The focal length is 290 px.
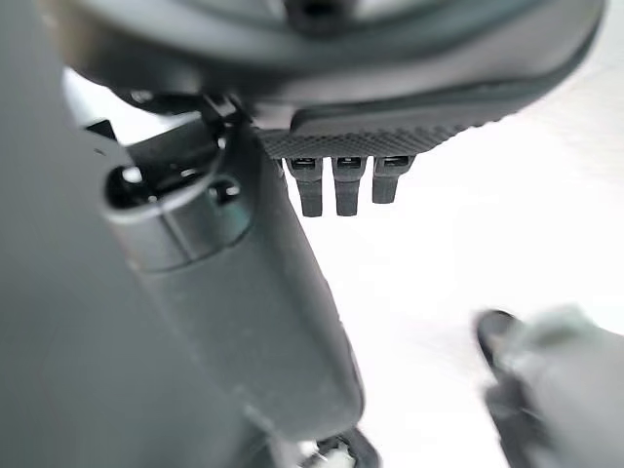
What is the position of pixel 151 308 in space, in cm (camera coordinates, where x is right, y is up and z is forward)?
(-21.7, -9.0, 40.0)

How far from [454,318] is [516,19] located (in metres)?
0.471

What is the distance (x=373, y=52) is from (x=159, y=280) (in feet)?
0.171

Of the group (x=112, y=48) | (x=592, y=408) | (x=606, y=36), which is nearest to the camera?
(x=112, y=48)

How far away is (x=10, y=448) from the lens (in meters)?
0.225

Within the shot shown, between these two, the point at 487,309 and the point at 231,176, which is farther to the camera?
the point at 487,309

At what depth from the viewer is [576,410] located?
18.1 centimetres

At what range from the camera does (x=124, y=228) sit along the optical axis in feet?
0.158

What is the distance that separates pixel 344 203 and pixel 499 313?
1.249 feet

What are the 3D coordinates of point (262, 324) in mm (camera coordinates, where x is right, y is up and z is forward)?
(-10, -17, 62)

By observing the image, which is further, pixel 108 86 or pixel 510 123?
pixel 510 123

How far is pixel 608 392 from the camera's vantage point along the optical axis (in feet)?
0.588

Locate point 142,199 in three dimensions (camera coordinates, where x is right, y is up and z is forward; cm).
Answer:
(-3.1, 0.8, 5.4)

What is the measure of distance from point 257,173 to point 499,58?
45 mm

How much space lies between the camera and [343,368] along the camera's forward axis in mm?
79

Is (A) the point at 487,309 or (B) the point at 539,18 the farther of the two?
(A) the point at 487,309

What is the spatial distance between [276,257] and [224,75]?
0.033 meters

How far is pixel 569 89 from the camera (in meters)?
0.384

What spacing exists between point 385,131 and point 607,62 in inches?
20.31

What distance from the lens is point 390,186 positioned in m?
0.140

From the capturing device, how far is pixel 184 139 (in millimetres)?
51

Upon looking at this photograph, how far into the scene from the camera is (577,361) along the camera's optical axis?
0.670 feet

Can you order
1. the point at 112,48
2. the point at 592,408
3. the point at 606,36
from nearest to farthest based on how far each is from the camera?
the point at 112,48
the point at 592,408
the point at 606,36
